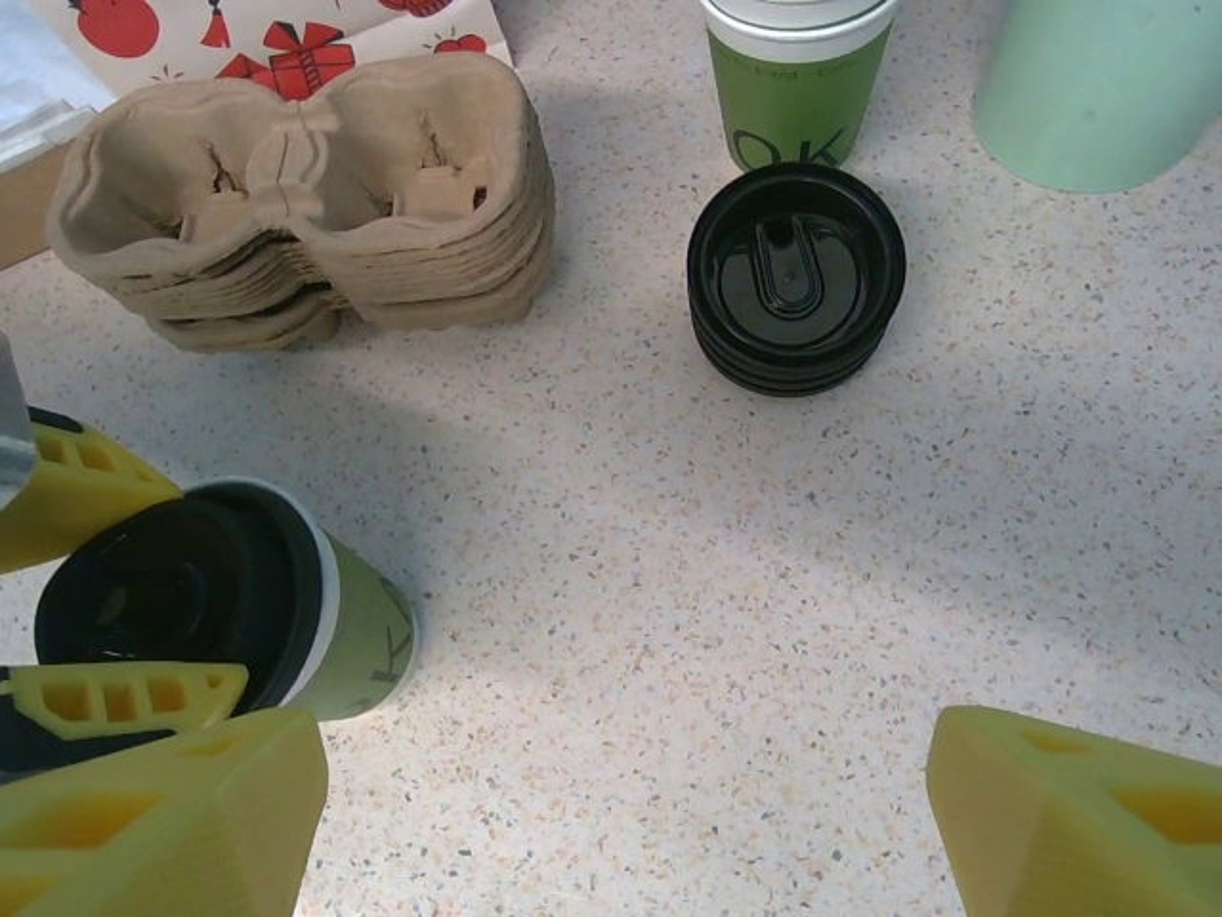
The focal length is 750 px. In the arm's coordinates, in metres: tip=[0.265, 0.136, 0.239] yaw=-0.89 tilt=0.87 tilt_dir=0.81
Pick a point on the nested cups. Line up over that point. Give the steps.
Nested cups: pixel (799, 77)
Where the gripper would land: (712, 767)
Gap right in the picture ~ 0.057 m
Gap up in the picture ~ 0.265 m
Picture right, in the arm's axes = (cos(yaw), sin(yaw)) = (cos(-0.89), sin(-0.89)) = (0.629, -0.777)
Picture up, in the arm's axes = (-sin(yaw), cos(yaw)) = (0.777, 0.629)
Move = gap right * picture right + gap up * picture up = 0.057 * (0.629, -0.777) + 0.265 * (0.777, 0.629) = (0.242, 0.122) m
Goal = tip + move = (0.265, 0.136) + (0.242, 0.122) = (0.507, 0.258) m
Distance to move = sqrt(0.242**2 + 0.122**2) = 0.271 m
Lined up before moving (within 0.02 m)? 0.271 >= 0.02, so no
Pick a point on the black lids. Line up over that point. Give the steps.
Black lids: pixel (797, 277)
Where the gripper would land: (712, 767)
Gap right in the picture ~ 0.051 m
Gap up in the picture ~ 0.197 m
Picture right, in the arm's axes = (cos(yaw), sin(yaw)) = (cos(-0.89), sin(-0.89)) = (0.629, -0.777)
Picture up, in the arm's axes = (-sin(yaw), cos(yaw)) = (0.777, 0.629)
Move = gap right * picture right + gap up * picture up = 0.051 * (0.629, -0.777) + 0.197 * (0.777, 0.629) = (0.185, 0.084) m
Goal = tip + move = (0.265, 0.136) + (0.185, 0.084) = (0.450, 0.220) m
Distance to move = sqrt(0.185**2 + 0.084**2) = 0.203 m
Lined up before moving (within 0.02 m)? 0.203 >= 0.02, so no
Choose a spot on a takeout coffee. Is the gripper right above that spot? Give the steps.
Takeout coffee: pixel (354, 640)
Where the gripper would land: (712, 767)
Gap right in the picture ~ -0.118 m
Gap up in the picture ~ 0.042 m
Picture right, in the arm's axes = (cos(yaw), sin(yaw)) = (cos(-0.89), sin(-0.89)) = (0.629, -0.777)
Picture up, in the arm's axes = (-sin(yaw), cos(yaw)) = (0.777, 0.629)
Move = gap right * picture right + gap up * picture up = -0.118 * (0.629, -0.777) + 0.042 * (0.777, 0.629) = (-0.042, 0.118) m
Goal = tip + move = (0.265, 0.136) + (-0.042, 0.118) = (0.223, 0.254) m
Distance to move = sqrt((-0.042)**2 + 0.118**2) = 0.125 m
Lined up (within 0.02 m)? 0.125 >= 0.02, so no
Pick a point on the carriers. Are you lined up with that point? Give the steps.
Carriers: pixel (316, 201)
Where the gripper would land: (712, 767)
Gap right in the picture ~ -0.150 m
Gap up in the picture ~ 0.226 m
Picture right, in the arm's axes = (cos(yaw), sin(yaw)) = (cos(-0.89), sin(-0.89)) = (0.629, -0.777)
Picture up, in the arm's axes = (-sin(yaw), cos(yaw)) = (0.777, 0.629)
Move = gap right * picture right + gap up * picture up = -0.150 * (0.629, -0.777) + 0.226 * (0.777, 0.629) = (0.081, 0.259) m
Goal = tip + move = (0.265, 0.136) + (0.081, 0.259) = (0.346, 0.395) m
Distance to move = sqrt(0.081**2 + 0.259**2) = 0.271 m
Lined up (within 0.02 m)? 0.271 >= 0.02, so no
